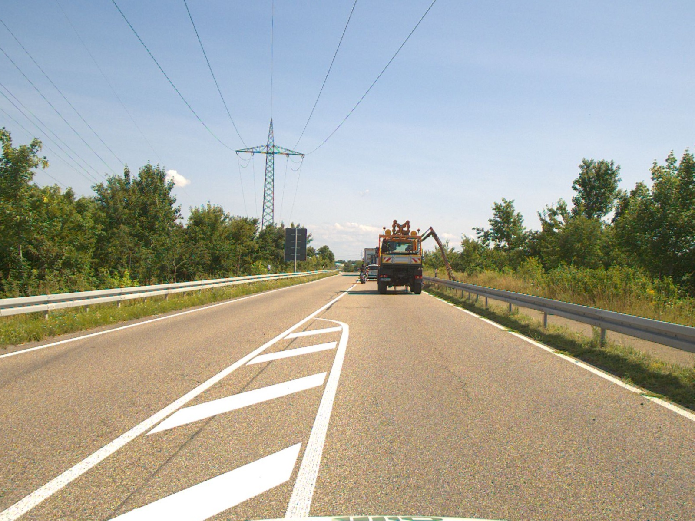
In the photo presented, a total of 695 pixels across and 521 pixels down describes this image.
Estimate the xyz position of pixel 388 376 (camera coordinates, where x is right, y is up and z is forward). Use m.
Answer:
(0.57, -1.52, 9.66)

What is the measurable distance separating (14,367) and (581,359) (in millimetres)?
8666

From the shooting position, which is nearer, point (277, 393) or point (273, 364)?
point (277, 393)

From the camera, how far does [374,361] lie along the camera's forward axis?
11.0 m

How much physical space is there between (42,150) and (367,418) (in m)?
20.0

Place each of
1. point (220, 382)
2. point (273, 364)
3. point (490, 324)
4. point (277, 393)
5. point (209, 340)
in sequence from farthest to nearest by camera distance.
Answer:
point (490, 324)
point (209, 340)
point (273, 364)
point (220, 382)
point (277, 393)

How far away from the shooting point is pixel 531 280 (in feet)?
112

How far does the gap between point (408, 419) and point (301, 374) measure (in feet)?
9.37

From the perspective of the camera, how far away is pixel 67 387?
8448mm

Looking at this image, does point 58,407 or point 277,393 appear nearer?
point 58,407

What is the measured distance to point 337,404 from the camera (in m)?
7.70

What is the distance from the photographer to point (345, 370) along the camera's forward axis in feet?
33.1

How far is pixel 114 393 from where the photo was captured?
8.16 meters

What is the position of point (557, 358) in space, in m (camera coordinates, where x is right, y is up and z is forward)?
(3.43, -1.53, 11.43)

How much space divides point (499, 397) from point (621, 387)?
1902 millimetres

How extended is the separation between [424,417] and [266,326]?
10153 millimetres

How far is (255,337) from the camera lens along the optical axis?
1435cm

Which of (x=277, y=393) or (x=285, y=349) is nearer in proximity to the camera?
(x=277, y=393)

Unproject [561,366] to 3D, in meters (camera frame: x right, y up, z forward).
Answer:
(3.24, -1.53, 10.63)

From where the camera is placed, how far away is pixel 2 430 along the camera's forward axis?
20.8ft

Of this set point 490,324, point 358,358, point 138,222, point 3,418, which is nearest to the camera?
point 3,418

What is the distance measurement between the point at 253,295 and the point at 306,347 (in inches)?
764

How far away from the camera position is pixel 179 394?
26.6 feet
